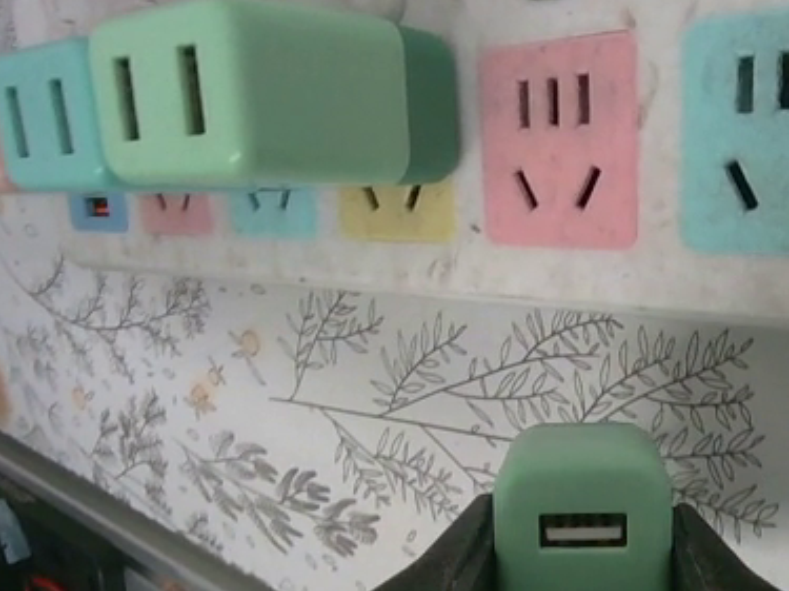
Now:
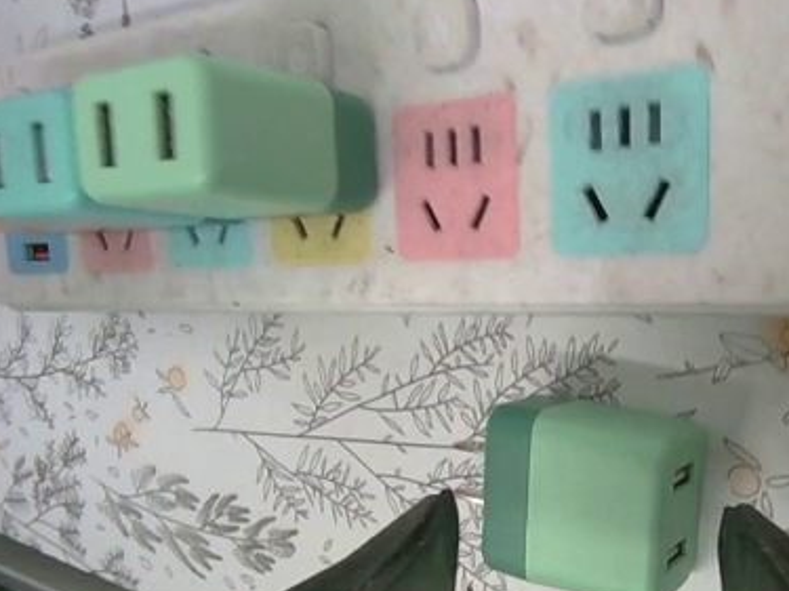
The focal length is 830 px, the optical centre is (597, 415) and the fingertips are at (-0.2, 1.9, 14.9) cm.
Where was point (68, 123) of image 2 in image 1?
[87, 81]
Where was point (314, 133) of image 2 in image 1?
[378, 87]
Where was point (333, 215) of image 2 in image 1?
[406, 185]
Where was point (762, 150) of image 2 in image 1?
out of view
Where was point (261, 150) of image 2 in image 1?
[310, 115]
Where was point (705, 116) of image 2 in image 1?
out of view
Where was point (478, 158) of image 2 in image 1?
[586, 118]
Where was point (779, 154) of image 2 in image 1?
out of view
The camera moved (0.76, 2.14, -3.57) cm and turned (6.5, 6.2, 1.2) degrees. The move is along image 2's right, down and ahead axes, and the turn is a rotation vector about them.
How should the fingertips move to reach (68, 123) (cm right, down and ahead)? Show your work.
In image 1: (87, 81)
Lens distortion: small
With the camera's turn undone = (87, 81) rotated by (-6.5, -6.2, -1.2) degrees = (-29, 177)
Parallax in x = -29 − 68 = -97 px
Pixels from centre = -29 − 597 = -626 px
Depth = (focal length × move right − pixels from centre × move ahead) ÷ parallax = (830 × 0.76 − (-626) × (-3.57)) ÷ (-97) = (630.8 − 2234.82) ÷ (-97) = -1604.02 ÷ (-97) = 16.5 cm
Right of the camera ≈ -10.7 cm
Down from the camera ≈ -5.9 cm
Offset = (right, down, depth) − fingertips = (-10.7, -5.9, 16.5) − (-0.2, 1.9, 14.9) = (-10.5, -7.8, 1.6) cm
Between the fingers? no
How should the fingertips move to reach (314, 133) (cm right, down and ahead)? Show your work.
In image 1: (378, 87)
Lens distortion: small
With the camera's turn undone = (378, 87) rotated by (-6.5, -6.2, -1.2) degrees = (283, 188)
Parallax in y = 188 − 133 = 55 px
Pixels from centre = 188 − 415 = -227 px
Depth = (focal length × move down − pixels from centre × move ahead) ÷ parallax = (830 × 2.14 − (-227) × (-3.57)) ÷ 55 = (1776.2 − 810.39) ÷ 55 = 965.81 ÷ 55 = 17.6 cm
Right of the camera = (x − centre x) × depth ÷ focal length = (314 − 597) × 17.6 ÷ 830 = -6.0 cm
Down from the camera = (y − centre y) × depth ÷ focal length = (133 − 415) × 17.6 ÷ 830 = -6.0 cm
Offset = (right, down, depth) − fingertips = (-6.0, -6.0, 17.6) − (-0.2, 1.9, 14.9) = (-5.8, -7.9, 2.7) cm
Between the fingers? no
